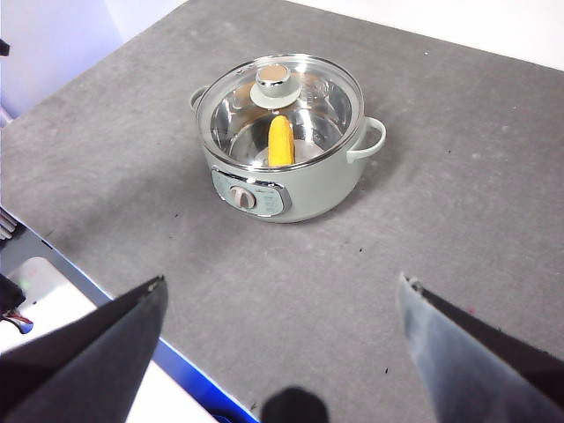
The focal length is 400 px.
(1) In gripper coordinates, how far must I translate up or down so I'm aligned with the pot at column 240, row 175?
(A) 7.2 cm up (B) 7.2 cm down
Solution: B
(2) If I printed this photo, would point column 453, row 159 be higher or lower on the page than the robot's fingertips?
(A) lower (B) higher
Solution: B
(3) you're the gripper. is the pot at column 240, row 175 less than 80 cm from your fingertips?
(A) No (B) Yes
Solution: B
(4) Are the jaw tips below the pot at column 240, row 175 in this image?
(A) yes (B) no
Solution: A
